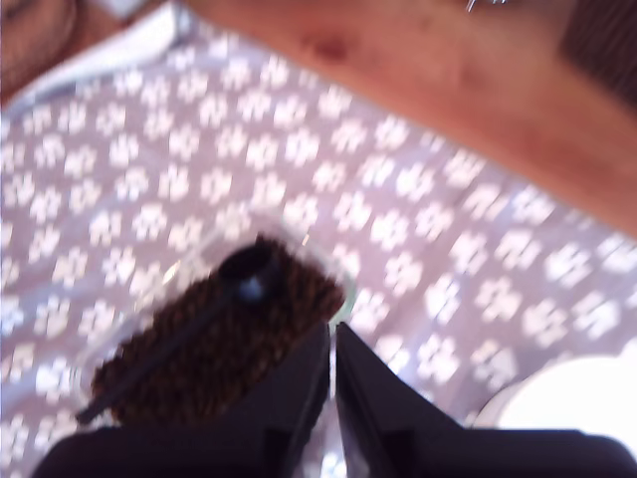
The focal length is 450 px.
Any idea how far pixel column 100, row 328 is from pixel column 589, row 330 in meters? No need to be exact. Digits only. 0.37
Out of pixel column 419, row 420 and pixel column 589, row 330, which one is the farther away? pixel column 589, row 330
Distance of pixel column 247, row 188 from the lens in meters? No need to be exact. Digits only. 0.39
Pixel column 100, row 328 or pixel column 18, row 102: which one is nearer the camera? pixel column 100, row 328
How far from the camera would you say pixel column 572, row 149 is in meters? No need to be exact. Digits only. 0.38
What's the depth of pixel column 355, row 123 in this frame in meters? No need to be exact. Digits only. 0.41
